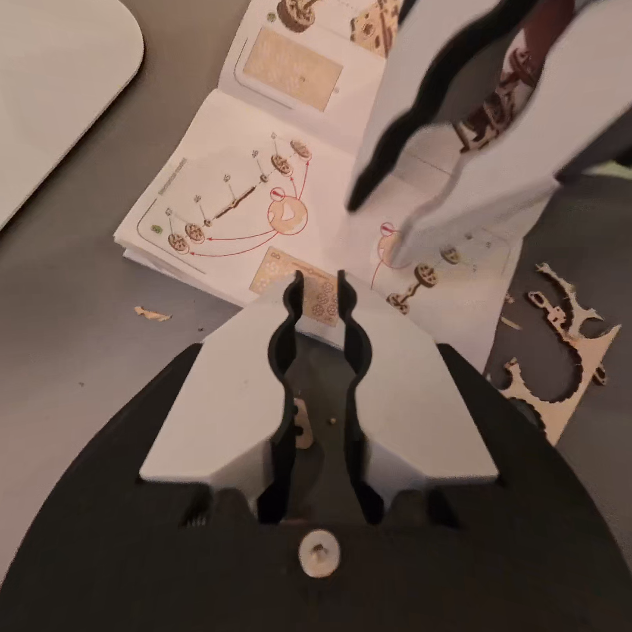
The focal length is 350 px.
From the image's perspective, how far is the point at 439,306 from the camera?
163mm

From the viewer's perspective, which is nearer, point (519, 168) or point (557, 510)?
point (557, 510)

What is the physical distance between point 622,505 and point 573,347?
0.075 metres

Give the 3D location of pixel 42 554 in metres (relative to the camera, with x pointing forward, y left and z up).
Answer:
(0.054, 0.041, -0.036)

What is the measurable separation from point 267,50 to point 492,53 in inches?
4.15

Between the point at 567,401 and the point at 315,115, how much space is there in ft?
0.597

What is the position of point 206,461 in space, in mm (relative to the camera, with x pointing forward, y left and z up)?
(66, 21, -27)

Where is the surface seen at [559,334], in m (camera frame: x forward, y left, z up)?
(0.168, -0.120, -0.009)

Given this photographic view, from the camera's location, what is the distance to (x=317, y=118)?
0.168 metres

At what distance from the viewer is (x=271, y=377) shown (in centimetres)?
8.4

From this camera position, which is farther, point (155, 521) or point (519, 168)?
point (519, 168)

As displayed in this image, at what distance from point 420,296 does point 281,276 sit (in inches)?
2.59

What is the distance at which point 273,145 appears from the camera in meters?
0.163

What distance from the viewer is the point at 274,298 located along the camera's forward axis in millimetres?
114

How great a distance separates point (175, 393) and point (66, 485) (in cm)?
2.5

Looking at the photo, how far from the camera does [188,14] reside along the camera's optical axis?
16.6 cm

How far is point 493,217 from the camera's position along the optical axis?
0.365 ft

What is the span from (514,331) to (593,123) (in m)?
0.101

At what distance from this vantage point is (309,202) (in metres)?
0.161

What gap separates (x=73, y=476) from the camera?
0.064 m
